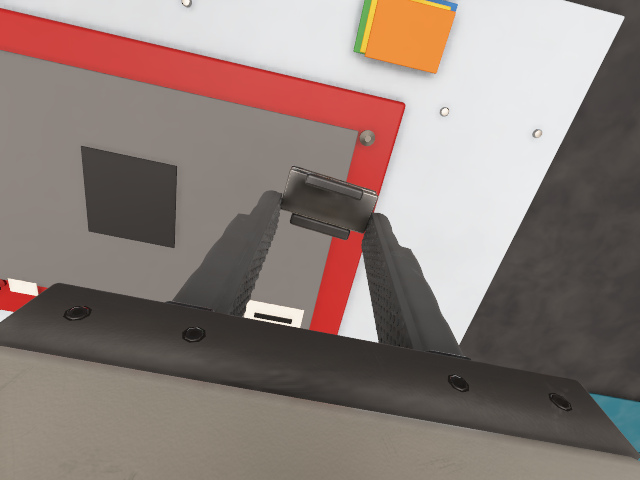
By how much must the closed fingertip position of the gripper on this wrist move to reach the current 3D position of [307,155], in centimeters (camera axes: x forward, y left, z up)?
(13.9, 1.5, 7.6)

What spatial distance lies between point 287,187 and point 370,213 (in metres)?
0.05

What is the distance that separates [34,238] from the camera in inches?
15.57

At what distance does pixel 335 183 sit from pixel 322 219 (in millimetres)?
25

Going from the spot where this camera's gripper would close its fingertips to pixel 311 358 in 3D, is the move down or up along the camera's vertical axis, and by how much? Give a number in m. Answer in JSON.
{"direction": "down", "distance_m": 0.038}

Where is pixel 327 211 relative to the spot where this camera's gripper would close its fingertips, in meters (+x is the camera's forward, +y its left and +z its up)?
(-0.010, -0.003, 0.004)

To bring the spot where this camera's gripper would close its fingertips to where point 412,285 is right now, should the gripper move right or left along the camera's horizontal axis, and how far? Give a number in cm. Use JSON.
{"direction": "right", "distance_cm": 3.4}

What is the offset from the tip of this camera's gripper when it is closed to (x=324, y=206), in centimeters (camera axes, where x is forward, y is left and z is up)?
(-1.1, -0.1, 0.7)

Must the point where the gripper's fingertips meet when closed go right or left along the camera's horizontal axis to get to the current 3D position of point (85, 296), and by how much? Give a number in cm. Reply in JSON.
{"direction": "left", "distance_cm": 5.4}

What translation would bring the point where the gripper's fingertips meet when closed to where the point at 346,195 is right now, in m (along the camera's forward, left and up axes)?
(-0.019, -0.013, 0.013)

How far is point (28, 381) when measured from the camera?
0.05 meters

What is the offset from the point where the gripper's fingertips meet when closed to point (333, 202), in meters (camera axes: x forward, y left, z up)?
(-0.012, -0.006, 0.010)

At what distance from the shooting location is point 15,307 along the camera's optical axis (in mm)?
442

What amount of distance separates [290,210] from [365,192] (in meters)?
0.05

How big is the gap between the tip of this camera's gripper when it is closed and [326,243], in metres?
0.18

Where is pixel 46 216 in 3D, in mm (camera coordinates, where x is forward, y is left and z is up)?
(383, 316, 27)

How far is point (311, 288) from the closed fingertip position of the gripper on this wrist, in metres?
0.22

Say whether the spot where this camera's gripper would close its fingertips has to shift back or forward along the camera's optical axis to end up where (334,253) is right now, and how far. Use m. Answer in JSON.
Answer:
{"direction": "forward", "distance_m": 0.189}

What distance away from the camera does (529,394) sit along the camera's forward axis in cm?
7.5

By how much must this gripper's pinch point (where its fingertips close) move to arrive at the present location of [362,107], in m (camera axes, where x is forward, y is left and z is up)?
(0.120, -0.040, 0.118)
